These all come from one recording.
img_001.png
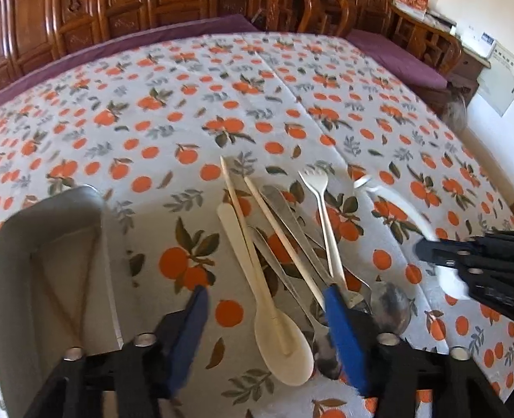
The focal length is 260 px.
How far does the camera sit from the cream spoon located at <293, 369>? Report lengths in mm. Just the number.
144
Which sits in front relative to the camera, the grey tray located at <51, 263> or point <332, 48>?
grey tray located at <51, 263>
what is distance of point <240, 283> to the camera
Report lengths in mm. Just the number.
192
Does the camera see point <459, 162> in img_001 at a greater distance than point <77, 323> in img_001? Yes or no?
yes
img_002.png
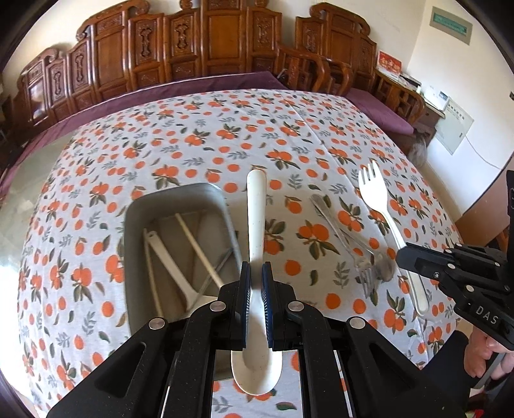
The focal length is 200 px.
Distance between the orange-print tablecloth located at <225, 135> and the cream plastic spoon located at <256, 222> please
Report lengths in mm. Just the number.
311
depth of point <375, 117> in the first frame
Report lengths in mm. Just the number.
347
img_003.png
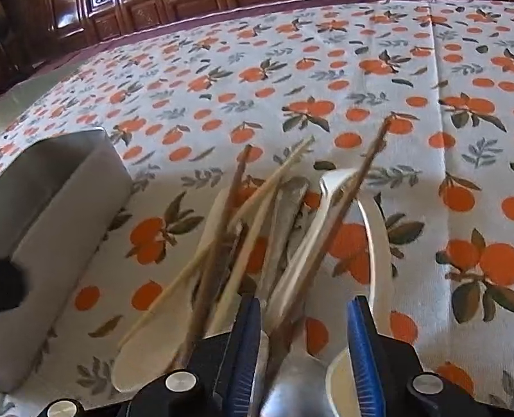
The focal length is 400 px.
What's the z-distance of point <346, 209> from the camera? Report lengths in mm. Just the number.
217
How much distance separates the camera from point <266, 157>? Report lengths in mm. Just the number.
302
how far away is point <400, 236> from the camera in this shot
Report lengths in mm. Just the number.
209
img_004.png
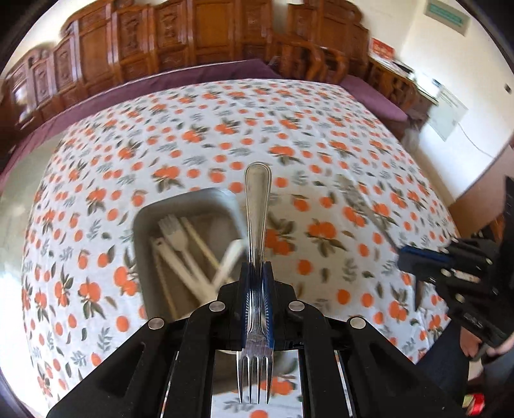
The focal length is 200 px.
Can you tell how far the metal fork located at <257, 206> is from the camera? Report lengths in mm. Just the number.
141
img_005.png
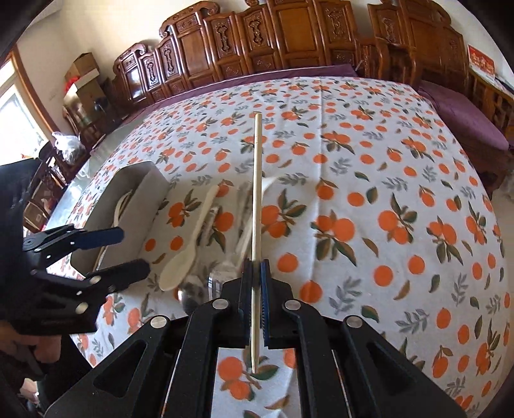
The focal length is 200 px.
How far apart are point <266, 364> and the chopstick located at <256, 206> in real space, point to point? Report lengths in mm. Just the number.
136
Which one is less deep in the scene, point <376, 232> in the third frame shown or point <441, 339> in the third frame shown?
point <441, 339> in the third frame shown
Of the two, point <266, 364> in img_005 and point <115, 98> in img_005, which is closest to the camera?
point <266, 364> in img_005
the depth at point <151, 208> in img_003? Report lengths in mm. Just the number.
294
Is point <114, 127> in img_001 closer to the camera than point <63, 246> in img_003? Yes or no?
no
